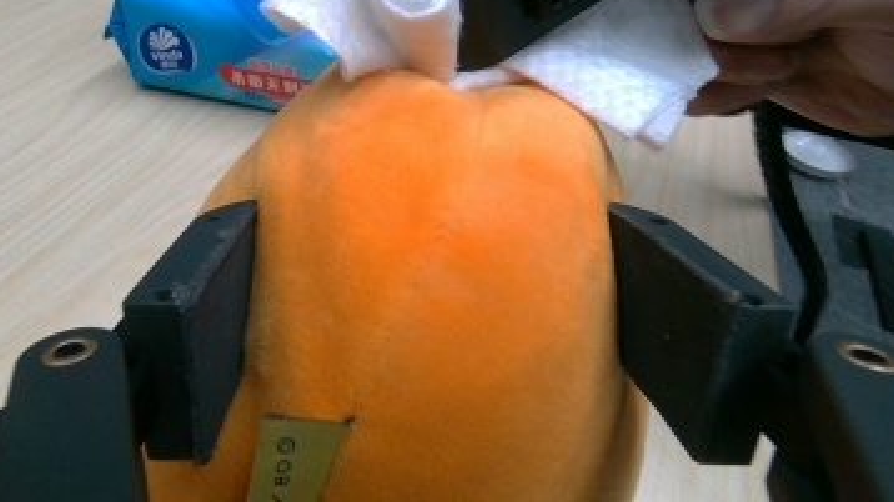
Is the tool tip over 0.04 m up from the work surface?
yes
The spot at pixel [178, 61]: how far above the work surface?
about 0.03 m
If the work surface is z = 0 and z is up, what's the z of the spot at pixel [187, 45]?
about 0.04 m
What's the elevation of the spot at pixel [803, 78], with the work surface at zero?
about 0.09 m
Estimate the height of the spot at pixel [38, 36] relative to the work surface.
about 0.00 m
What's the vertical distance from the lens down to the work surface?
about 0.17 m
